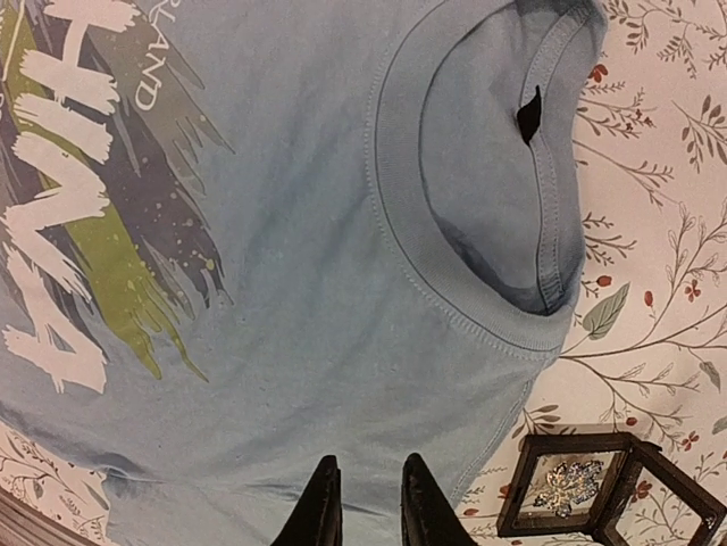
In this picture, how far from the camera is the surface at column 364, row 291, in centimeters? It's 16.7 centimeters away.
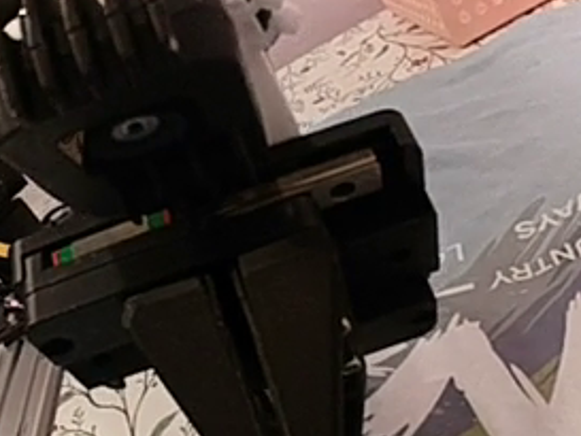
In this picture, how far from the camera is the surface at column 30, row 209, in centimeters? It's 59.9 centimeters away.
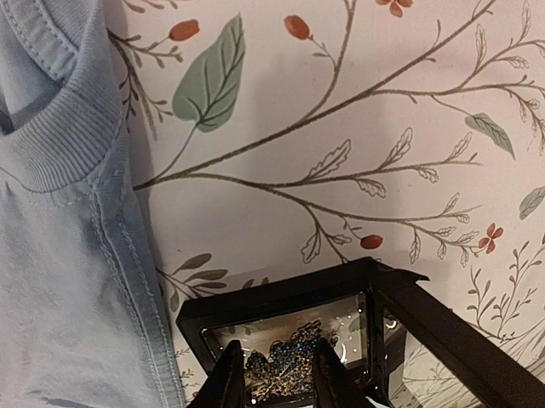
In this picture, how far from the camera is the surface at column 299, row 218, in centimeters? It's 8.7 centimeters away.
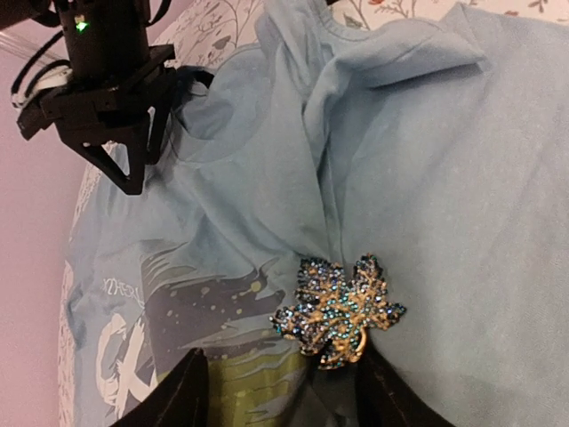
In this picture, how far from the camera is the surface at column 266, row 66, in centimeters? It's 17.0 centimeters away.
